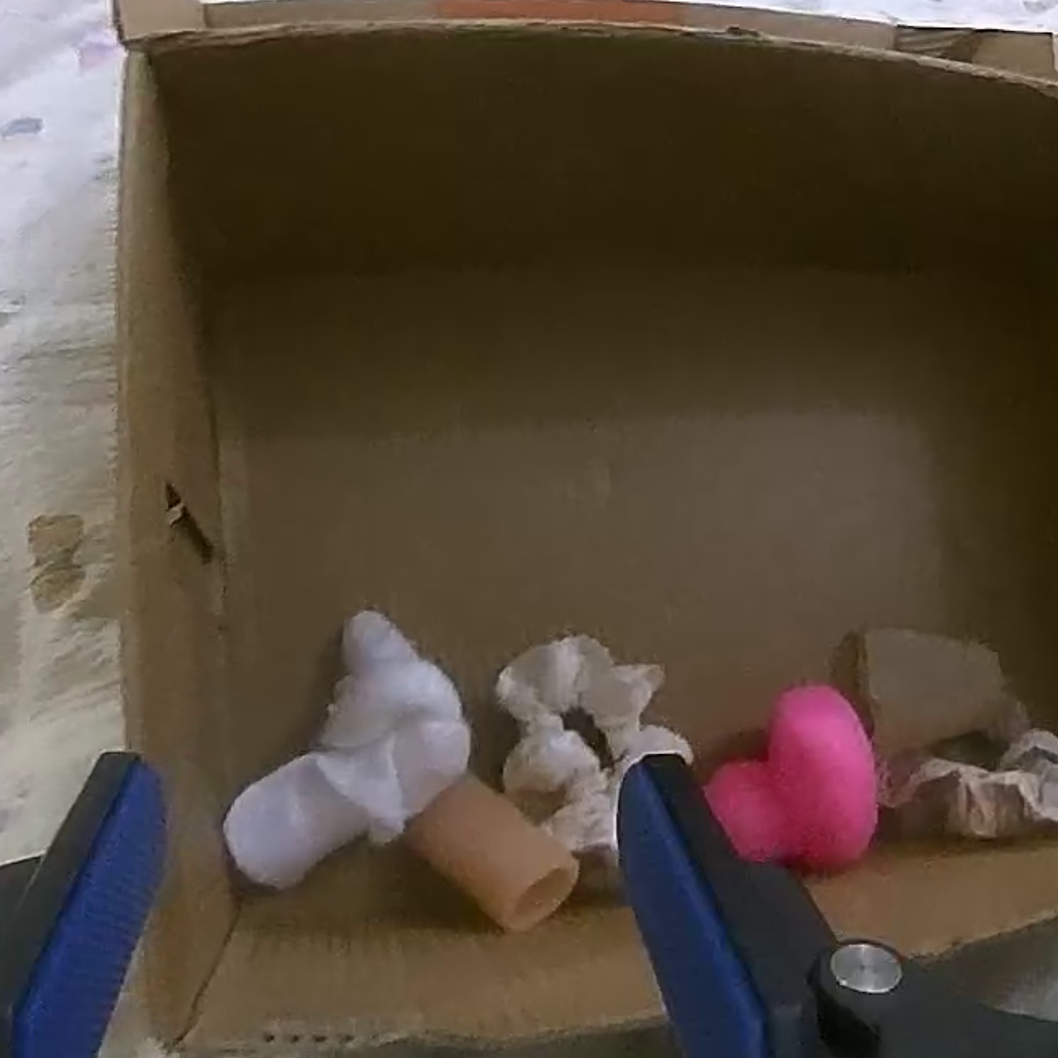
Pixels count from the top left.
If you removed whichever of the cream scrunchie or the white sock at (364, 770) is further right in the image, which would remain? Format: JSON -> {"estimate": "the white sock"}
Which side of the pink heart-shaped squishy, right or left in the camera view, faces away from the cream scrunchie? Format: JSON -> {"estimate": "right"}
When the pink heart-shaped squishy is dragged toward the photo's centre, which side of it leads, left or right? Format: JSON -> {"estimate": "left"}
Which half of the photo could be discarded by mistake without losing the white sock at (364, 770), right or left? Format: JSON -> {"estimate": "right"}
